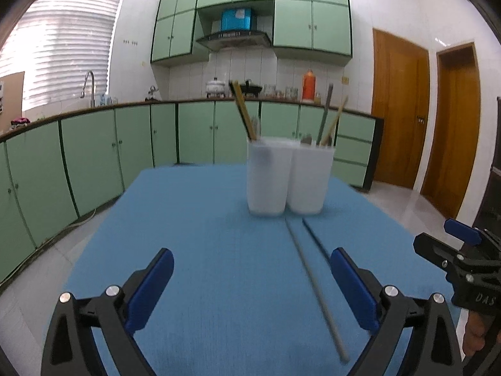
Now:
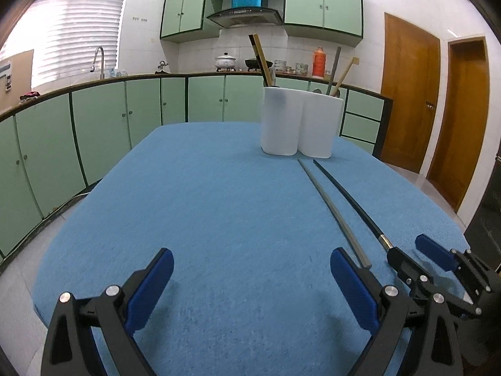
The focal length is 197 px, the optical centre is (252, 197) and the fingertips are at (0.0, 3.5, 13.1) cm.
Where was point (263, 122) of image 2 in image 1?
[249, 181]
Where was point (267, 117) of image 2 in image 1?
[253, 175]
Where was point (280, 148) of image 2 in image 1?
[267, 206]
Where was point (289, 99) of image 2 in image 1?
[276, 156]
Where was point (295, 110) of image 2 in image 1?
[283, 166]
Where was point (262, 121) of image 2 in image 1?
[248, 179]
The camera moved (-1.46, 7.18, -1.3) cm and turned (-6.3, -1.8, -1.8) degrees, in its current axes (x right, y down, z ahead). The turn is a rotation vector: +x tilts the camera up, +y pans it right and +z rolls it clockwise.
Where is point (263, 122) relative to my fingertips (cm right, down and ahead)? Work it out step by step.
Same point in image 1: (249, 181)
Lens distortion: too large to triangulate
Depth by eye ≈ 33.5 cm
Right of the camera ≈ 2.0 cm
Down from the camera ≈ -13.4 cm
Offset = (right, down, depth) − fingertips = (2.0, -13.4, 33.5) − (0.0, 3.5, 13.1) = (2.0, -16.9, 20.4) cm
Would the fingertips close on that exact spot? no
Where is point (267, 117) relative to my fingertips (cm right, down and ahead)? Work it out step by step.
Same point in image 1: (253, 175)
Lens distortion: too large to triangulate
Depth by eye ≈ 32.4 cm
Right of the camera ≈ 2.6 cm
Down from the camera ≈ -14.0 cm
Offset = (right, down, depth) − fingertips = (2.6, -14.0, 32.4) − (0.0, 3.5, 13.1) = (2.6, -17.5, 19.3) cm
Would the fingertips close on that exact spot? no
